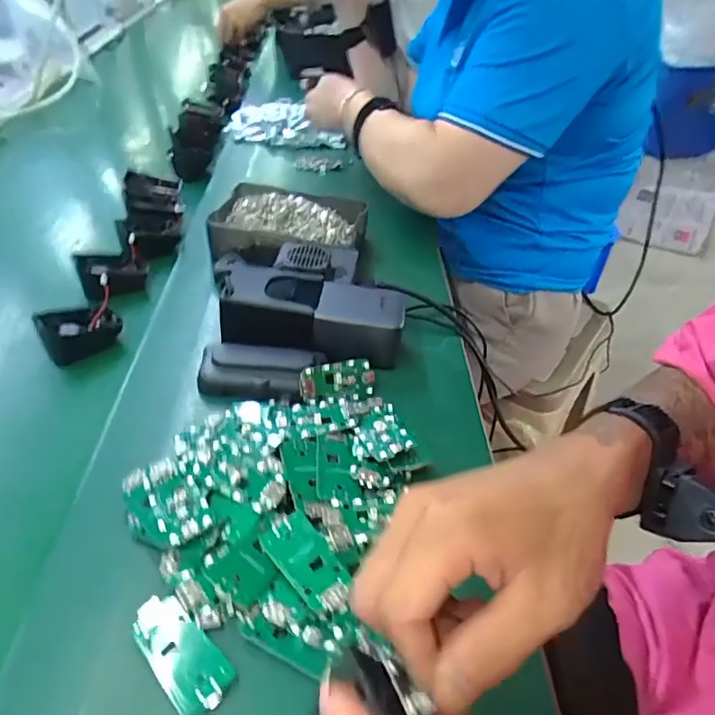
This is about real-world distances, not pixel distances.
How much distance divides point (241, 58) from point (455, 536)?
4.107 feet

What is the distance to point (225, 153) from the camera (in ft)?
2.844

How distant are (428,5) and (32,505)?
5.100 ft

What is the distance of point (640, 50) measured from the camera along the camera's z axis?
609 mm

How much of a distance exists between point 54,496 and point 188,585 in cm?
76.0

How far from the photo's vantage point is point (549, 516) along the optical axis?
0.212 m

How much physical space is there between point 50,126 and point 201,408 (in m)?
0.818

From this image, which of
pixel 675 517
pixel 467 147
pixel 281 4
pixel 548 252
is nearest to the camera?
pixel 675 517

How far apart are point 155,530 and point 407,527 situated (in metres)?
0.186

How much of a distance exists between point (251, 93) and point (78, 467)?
0.843 meters

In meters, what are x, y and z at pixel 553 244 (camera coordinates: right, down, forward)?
(0.249, -0.142, 0.710)

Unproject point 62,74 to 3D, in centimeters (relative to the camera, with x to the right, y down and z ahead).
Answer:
(-64.5, -61.4, 118.8)

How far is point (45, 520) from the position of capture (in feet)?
2.965

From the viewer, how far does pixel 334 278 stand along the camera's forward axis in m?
0.505

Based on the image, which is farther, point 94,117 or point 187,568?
point 94,117

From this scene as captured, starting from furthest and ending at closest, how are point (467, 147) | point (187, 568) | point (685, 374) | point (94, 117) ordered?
point (94, 117) > point (467, 147) > point (685, 374) > point (187, 568)

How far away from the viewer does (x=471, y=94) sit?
0.603m

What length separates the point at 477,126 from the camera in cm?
60.6

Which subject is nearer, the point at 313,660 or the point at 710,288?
the point at 313,660

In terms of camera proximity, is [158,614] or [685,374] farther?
[685,374]

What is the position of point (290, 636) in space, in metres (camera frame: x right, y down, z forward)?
(-0.038, 0.157, 0.296)

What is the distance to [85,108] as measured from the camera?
1086mm

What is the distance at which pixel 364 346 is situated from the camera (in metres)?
0.466
